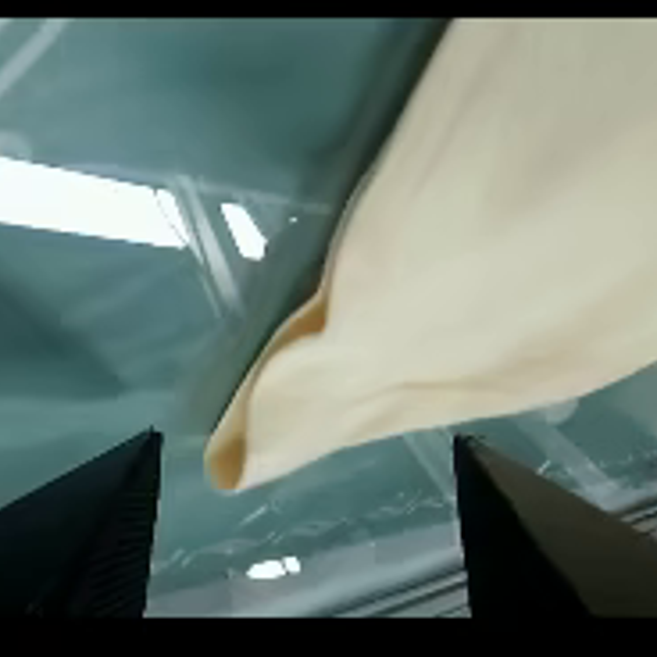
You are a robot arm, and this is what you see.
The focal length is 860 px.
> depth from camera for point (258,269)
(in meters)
0.180
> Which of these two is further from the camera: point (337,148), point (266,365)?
point (266,365)
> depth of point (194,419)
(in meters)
0.210
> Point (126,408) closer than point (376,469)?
yes
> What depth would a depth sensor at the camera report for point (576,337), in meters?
0.302
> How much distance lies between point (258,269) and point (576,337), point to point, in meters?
0.160
